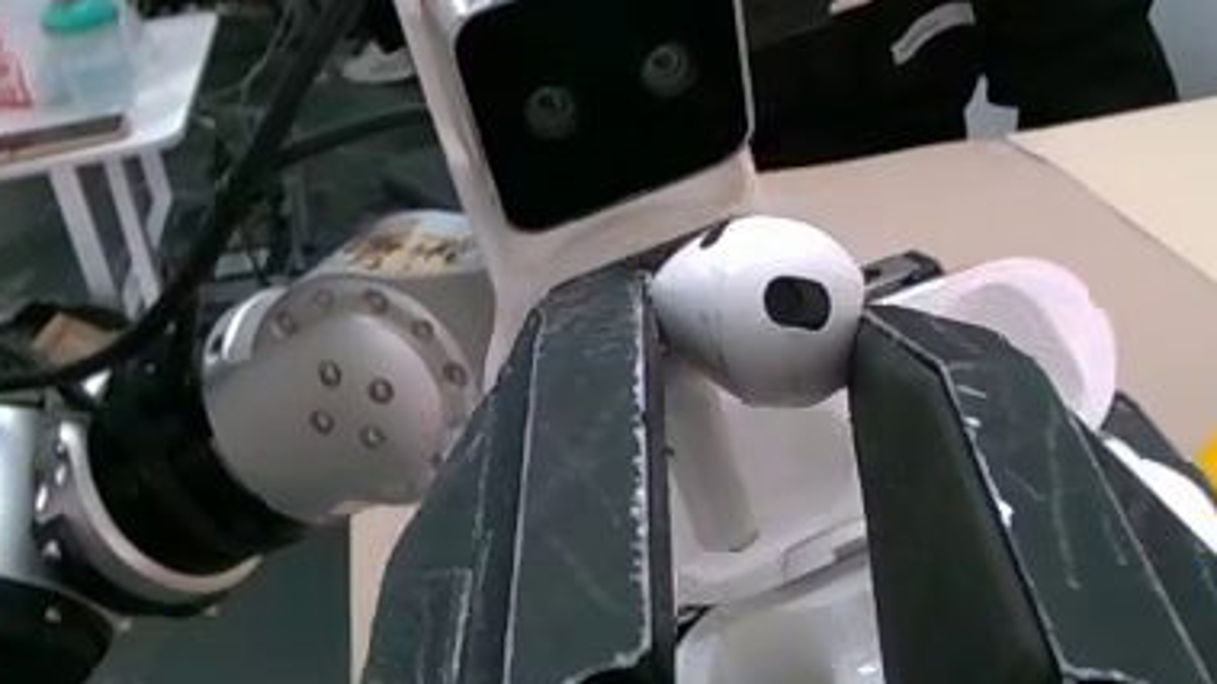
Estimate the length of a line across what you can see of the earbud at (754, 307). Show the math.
Real span ≈ 1.5 cm
Opposite edges: (735, 397), (774, 218)
Span in the image = sqrt((774 - 735)^2 + (397 - 218)^2) = 183 px
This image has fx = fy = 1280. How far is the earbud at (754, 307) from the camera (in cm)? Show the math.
Distance from the camera = focal length * real span / span in the image = 1280 * 1.5 / 183 = 10.5 cm
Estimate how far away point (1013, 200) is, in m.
0.686
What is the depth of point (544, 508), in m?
0.066
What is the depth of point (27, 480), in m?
0.308
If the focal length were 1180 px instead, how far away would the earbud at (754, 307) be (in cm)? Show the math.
Distance from the camera = focal length * real span / span in the image = 1180 * 1.5 / 183 = 9.7 cm
